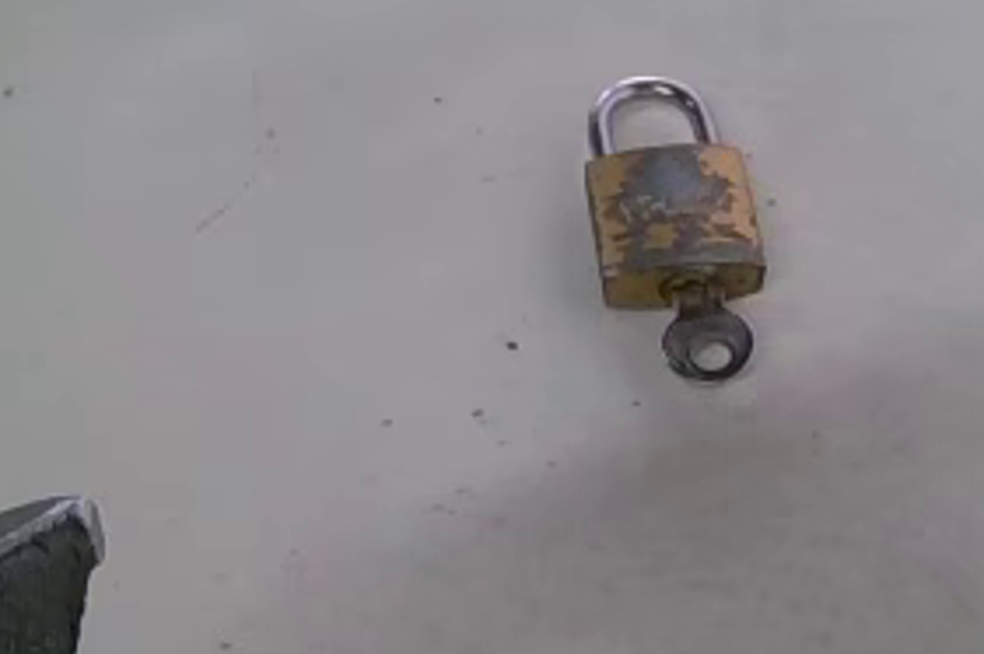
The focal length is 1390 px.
Do you know how wide the brass padlock seen at <674, 208> is? A rough figure will do. Tell me briefly.
About 23 millimetres, judging by the image.
Let me know the depth of the brass padlock seen at <674, 208>. A rough figure will do. Tell me briefly.
Around 200 millimetres.
